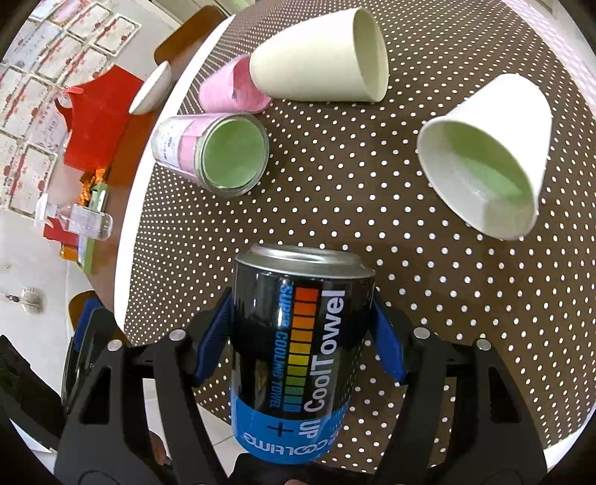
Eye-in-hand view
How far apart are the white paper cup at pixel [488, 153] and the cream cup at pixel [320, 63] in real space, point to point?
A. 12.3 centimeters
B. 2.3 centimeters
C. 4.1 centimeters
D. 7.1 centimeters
A
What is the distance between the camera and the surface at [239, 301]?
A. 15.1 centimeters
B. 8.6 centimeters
B
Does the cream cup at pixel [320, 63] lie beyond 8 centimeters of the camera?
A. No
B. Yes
B
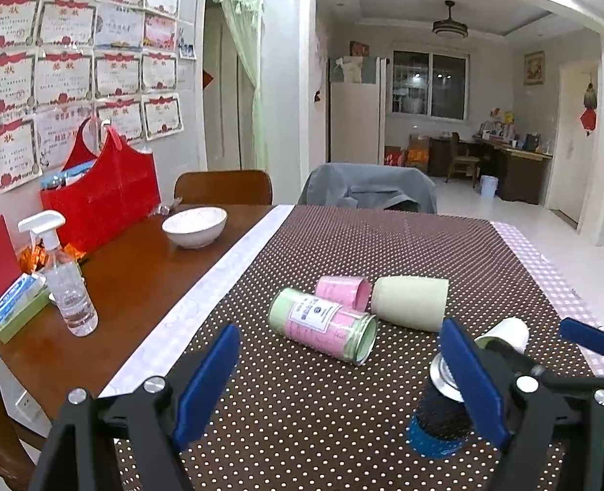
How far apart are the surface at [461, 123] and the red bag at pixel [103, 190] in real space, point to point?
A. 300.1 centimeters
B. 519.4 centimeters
B
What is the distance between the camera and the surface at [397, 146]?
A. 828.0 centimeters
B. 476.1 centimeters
B
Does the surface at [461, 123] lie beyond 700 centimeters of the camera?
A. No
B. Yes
A
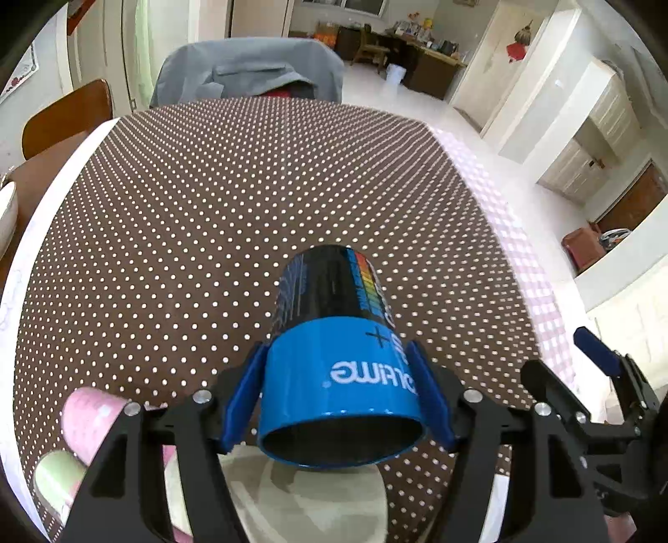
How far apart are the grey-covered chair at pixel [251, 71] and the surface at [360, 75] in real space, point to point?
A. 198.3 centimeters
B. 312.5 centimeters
B
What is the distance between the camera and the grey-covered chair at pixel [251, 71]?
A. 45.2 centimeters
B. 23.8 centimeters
A
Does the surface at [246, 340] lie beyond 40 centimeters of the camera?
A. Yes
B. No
B
